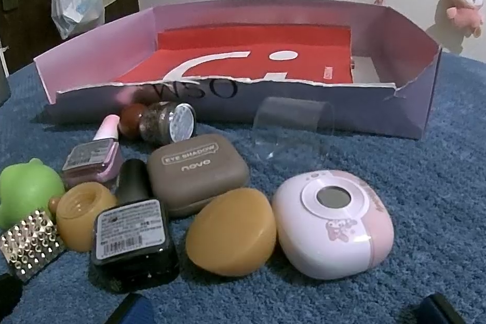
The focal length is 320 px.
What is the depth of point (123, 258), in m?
0.107
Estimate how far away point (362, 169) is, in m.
0.177
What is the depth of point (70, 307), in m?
0.109
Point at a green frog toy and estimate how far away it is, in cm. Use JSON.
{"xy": [24, 190], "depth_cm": 12.3}
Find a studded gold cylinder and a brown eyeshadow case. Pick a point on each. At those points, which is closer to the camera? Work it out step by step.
Studded gold cylinder: at (28, 244), depth ~ 11.3 cm
Brown eyeshadow case: at (196, 171), depth ~ 14.8 cm
Comparison: 11.3 < 14.8
Closer to the camera: studded gold cylinder
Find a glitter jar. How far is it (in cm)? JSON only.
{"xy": [167, 120], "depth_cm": 17.8}
